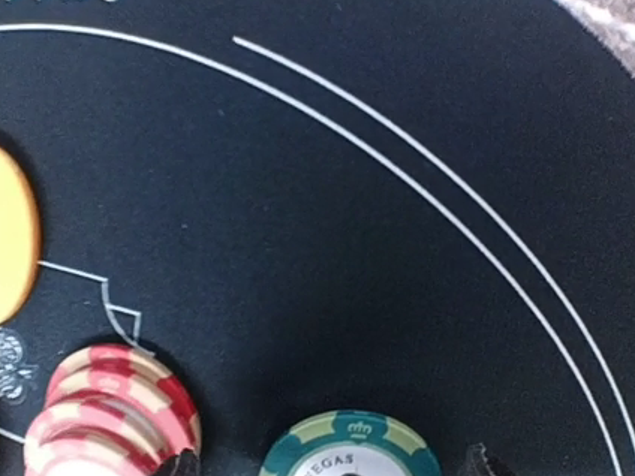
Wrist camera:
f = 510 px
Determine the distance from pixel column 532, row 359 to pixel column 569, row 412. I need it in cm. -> 1.7
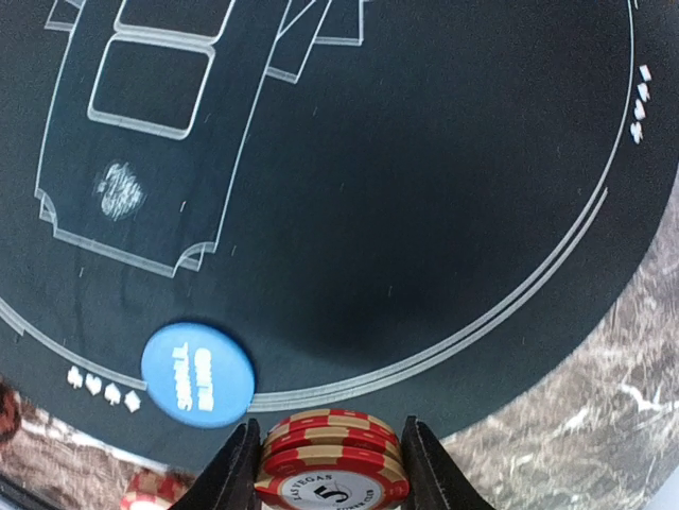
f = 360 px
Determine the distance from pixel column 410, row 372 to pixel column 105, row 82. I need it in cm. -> 16.7
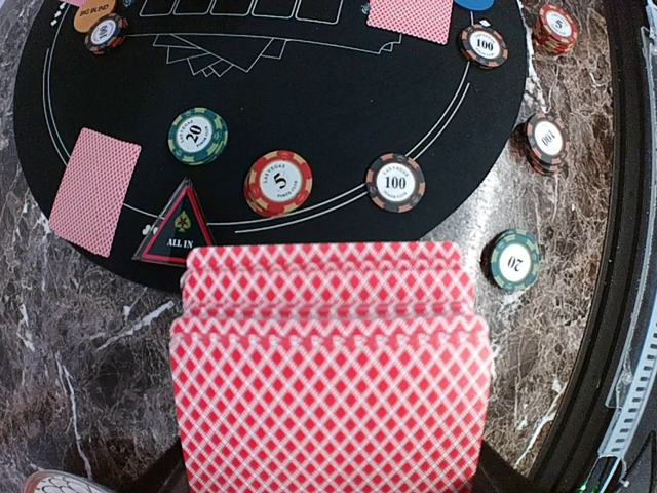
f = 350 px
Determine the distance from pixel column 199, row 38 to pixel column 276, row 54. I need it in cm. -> 6.7
